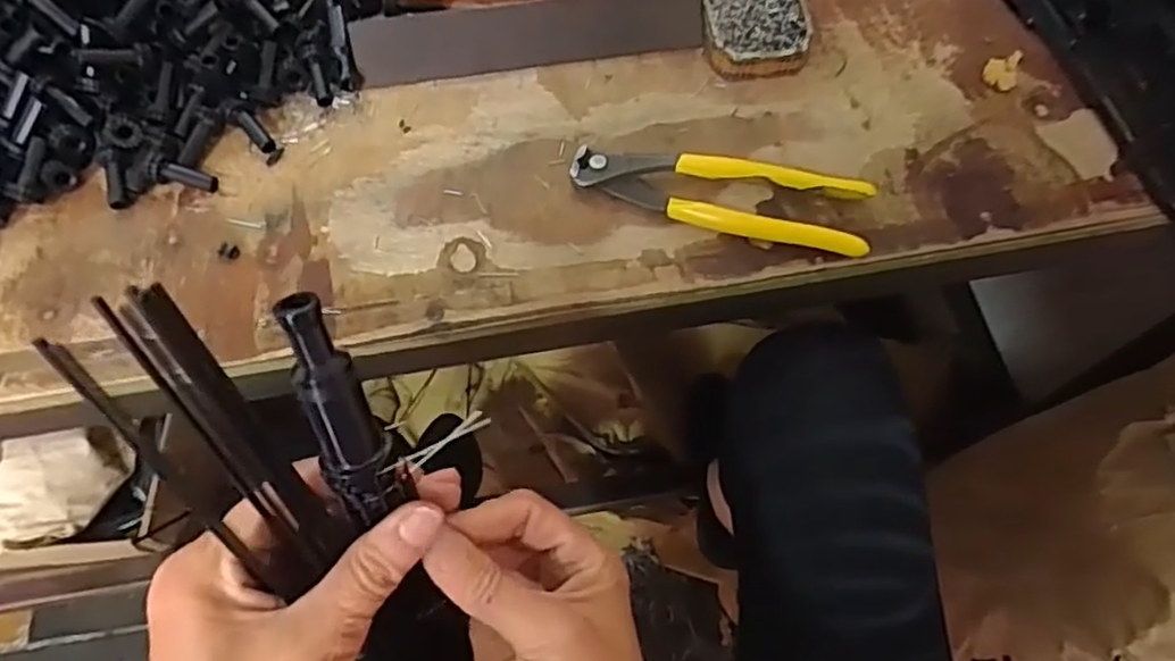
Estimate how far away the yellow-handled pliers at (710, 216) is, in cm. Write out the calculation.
Opposite edges: (577, 186), (863, 238)
True size across the view ~ 16.4 cm
Size in the image = sqrt((863 - 577)**2 + (238 - 186)**2) = 291 px
Focal length ~ 730 px
Distance = focal length * true size / size in the image = 730 * 16.4 / 291 = 41.1 cm
